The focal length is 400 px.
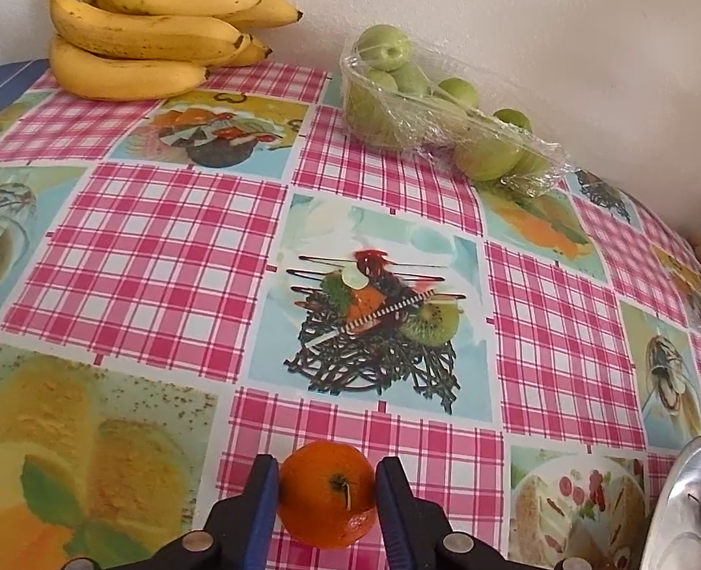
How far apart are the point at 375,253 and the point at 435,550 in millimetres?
162

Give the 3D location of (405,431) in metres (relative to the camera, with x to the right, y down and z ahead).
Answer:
(0.024, 0.061, 0.160)

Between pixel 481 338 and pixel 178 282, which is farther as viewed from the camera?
pixel 481 338

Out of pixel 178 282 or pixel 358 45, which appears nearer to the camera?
pixel 178 282

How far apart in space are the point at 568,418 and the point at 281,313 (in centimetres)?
16.2

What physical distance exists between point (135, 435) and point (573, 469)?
0.208 meters

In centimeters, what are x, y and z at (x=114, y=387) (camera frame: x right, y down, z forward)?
(-9.6, 3.8, 13.8)

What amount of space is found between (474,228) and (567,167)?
0.095m

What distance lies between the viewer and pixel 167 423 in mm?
137

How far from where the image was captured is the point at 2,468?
103 millimetres

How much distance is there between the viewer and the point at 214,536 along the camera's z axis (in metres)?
0.071

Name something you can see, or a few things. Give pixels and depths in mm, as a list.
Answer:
- orange mandarin (327, 502): 109 mm

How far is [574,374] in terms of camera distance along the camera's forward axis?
207 mm

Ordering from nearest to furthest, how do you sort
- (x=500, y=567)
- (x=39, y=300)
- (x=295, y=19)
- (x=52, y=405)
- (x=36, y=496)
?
(x=500, y=567) < (x=36, y=496) < (x=52, y=405) < (x=39, y=300) < (x=295, y=19)

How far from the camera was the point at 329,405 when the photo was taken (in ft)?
0.520

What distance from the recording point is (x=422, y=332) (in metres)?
0.194

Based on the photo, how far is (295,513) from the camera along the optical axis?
10.9 cm

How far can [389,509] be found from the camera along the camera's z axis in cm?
9.4
